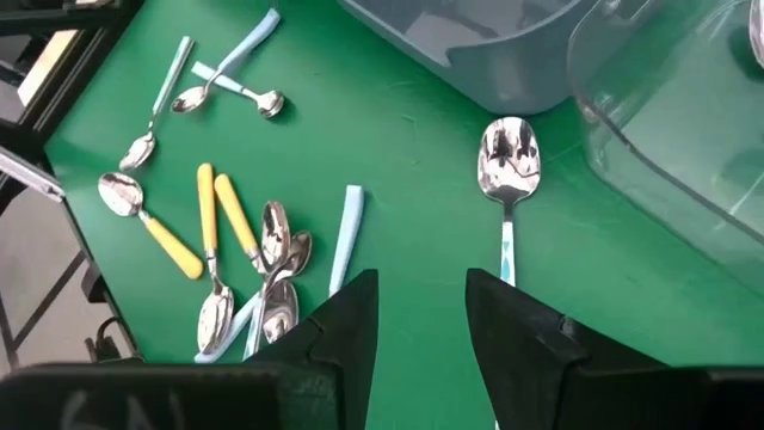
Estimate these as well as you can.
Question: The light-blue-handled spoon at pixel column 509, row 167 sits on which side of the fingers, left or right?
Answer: Right.

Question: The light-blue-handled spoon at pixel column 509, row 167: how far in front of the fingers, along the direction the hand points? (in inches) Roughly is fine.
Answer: Roughly 6 inches.

